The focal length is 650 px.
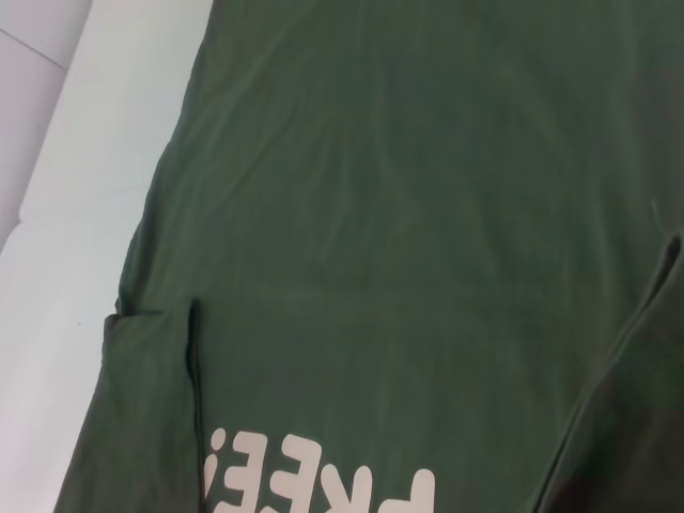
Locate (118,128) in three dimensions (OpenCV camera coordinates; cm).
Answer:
(-24.2, -13.7, 68.6)

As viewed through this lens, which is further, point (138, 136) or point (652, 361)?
point (138, 136)

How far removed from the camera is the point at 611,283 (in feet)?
0.911

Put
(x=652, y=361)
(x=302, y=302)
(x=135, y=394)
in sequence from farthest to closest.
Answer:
(x=135, y=394) → (x=302, y=302) → (x=652, y=361)

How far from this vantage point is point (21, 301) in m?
0.678

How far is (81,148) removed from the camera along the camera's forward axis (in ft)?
2.401

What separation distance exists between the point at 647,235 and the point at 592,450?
9.3cm

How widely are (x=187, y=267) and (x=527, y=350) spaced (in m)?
0.287

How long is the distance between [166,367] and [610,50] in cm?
33.7

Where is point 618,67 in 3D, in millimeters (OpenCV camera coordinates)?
(131, -93, 318)

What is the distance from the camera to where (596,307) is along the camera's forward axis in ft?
0.912

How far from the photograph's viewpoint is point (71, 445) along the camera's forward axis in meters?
0.510

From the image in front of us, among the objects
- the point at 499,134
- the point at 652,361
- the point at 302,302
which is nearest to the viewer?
the point at 652,361

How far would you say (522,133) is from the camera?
1.114ft

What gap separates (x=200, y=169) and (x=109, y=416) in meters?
0.204

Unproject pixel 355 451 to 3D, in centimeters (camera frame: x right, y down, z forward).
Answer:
(0.3, 9.8, 33.1)

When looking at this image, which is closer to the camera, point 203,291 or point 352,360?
point 352,360

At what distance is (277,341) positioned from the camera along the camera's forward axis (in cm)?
39.8

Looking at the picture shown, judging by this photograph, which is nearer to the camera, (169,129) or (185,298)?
(185,298)

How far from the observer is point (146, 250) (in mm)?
532

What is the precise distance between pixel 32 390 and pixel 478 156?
0.459m

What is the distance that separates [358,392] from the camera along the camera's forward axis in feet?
1.126

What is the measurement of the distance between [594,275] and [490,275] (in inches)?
2.01
